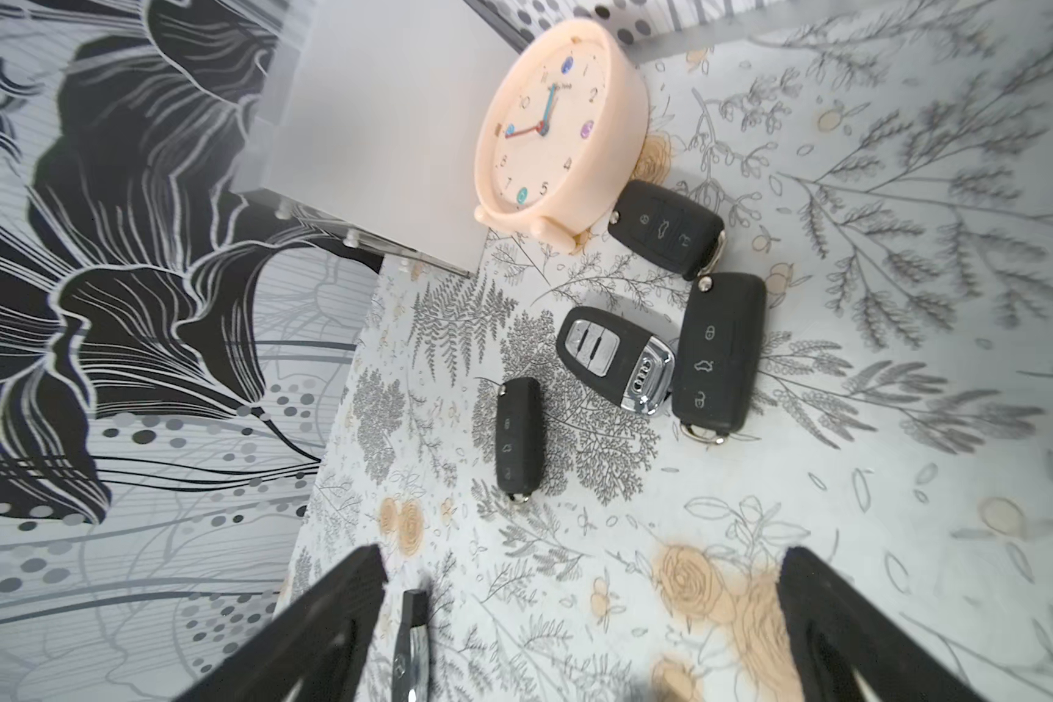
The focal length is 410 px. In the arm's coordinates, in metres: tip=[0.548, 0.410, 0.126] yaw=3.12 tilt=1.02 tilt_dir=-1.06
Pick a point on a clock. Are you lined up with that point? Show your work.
Clock: at (550, 129)
Where the gripper would land if it went straight down: (739, 542)
Gap right in the image ~ -0.078 m
Gap up in the image ~ 0.222 m
Image right, in the arm's axes = (cos(yaw), sin(yaw)) = (cos(3.12), sin(3.12)) = (-1.000, 0.022)
Image up, in the arm's axes = (-sin(yaw), cos(yaw)) = (-0.022, -1.000)
Move = gap right * image right + gap up * image up = -0.078 * (-1.000, 0.022) + 0.222 * (-0.022, -1.000) = (0.073, -0.224) m
Target = tip + move = (0.548, 0.410) + (0.073, -0.224) = (0.621, 0.186) m
Distance to move = sqrt(0.073**2 + (-0.224)**2) = 0.236 m
Lined up (within 0.02 m)? 0.236 >= 0.02, so no
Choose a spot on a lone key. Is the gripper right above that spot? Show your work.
Lone key: at (519, 436)
Where the gripper would land if it went straight down: (739, 542)
Gap right in the image ~ -0.117 m
Gap up in the image ~ 0.047 m
Image right, in the arm's axes = (cos(yaw), sin(yaw)) = (cos(3.12), sin(3.12)) = (-1.000, 0.022)
Image up, in the arm's axes = (-sin(yaw), cos(yaw)) = (-0.022, -1.000)
Move = gap right * image right + gap up * image up = -0.117 * (-1.000, 0.022) + 0.047 * (-0.022, -1.000) = (0.116, -0.050) m
Target = tip + move = (0.548, 0.410) + (0.116, -0.050) = (0.664, 0.360) m
Distance to move = sqrt(0.116**2 + (-0.050)**2) = 0.126 m
Lined up (within 0.02 m)? 0.126 >= 0.02, so no
